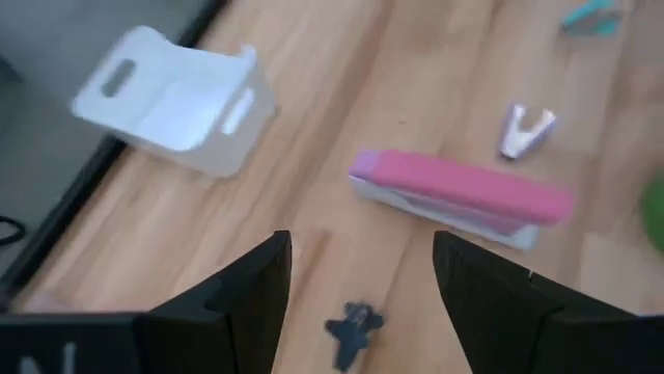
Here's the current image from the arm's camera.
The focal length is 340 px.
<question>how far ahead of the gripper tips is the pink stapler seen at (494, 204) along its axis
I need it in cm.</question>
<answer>That'd be 12.9 cm.</answer>
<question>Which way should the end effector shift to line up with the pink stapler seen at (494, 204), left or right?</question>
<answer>Going by the photo, right.</answer>
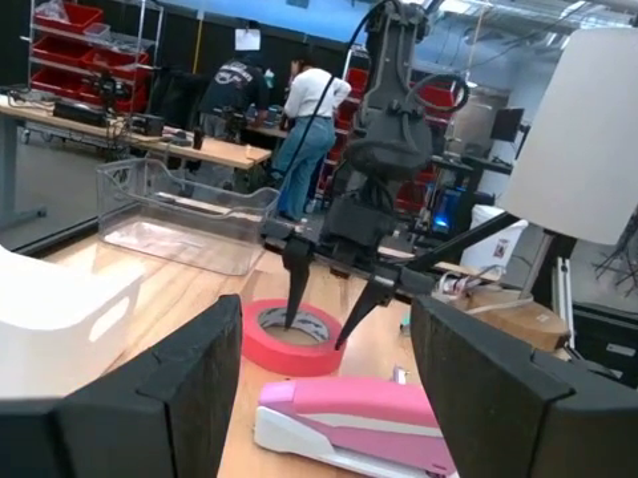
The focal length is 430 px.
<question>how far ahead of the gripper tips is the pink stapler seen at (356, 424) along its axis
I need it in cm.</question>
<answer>That'd be 15.0 cm.</answer>
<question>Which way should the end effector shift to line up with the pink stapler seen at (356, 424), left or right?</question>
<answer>Going by the photo, right.</answer>
